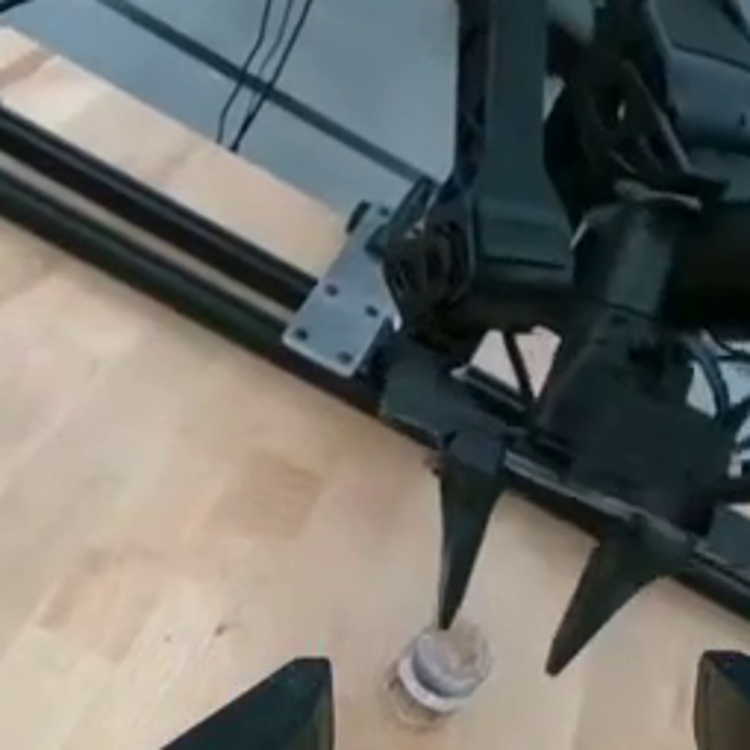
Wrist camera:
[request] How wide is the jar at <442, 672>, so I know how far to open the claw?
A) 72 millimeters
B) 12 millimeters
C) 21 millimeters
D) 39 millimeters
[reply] D) 39 millimeters
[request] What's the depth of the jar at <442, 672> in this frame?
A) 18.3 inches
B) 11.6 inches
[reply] A) 18.3 inches
